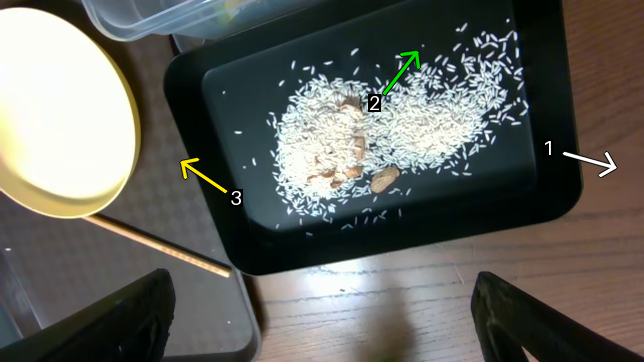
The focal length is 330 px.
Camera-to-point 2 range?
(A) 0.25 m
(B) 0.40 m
A
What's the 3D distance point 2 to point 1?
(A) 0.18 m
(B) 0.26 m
A
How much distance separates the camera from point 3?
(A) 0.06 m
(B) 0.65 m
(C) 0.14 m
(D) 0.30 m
D
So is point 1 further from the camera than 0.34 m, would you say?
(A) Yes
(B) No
B
